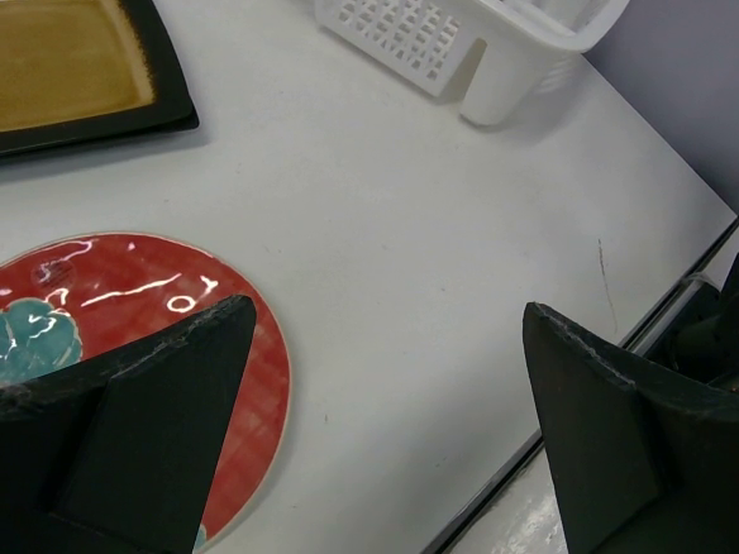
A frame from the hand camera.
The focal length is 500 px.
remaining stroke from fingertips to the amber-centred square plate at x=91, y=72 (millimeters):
280
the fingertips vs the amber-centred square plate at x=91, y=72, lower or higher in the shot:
lower
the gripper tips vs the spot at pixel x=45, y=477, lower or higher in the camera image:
higher
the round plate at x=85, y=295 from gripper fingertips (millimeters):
269
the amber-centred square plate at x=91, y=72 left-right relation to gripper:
left
